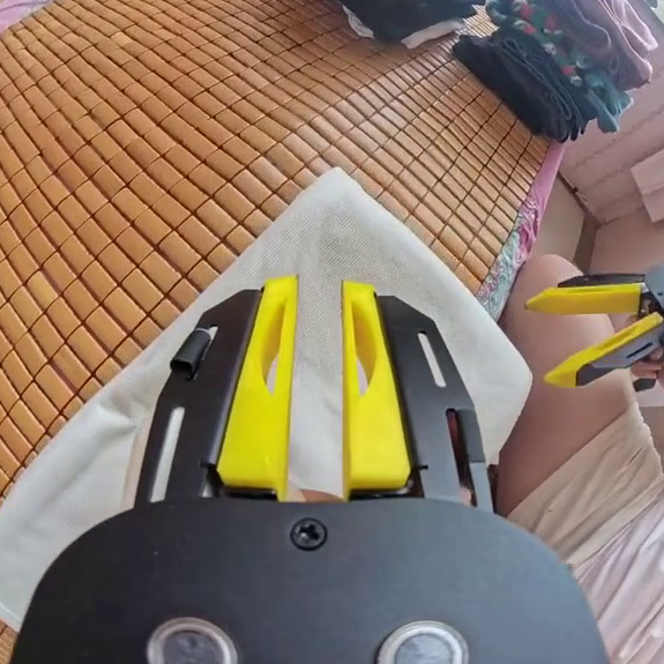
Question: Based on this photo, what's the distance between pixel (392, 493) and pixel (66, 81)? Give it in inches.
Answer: 20.0

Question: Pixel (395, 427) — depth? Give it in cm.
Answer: 7.5

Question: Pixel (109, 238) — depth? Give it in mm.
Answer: 250

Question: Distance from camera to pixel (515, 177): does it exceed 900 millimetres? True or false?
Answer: false

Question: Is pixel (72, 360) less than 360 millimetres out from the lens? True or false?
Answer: true

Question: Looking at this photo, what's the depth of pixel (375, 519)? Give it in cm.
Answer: 5.4

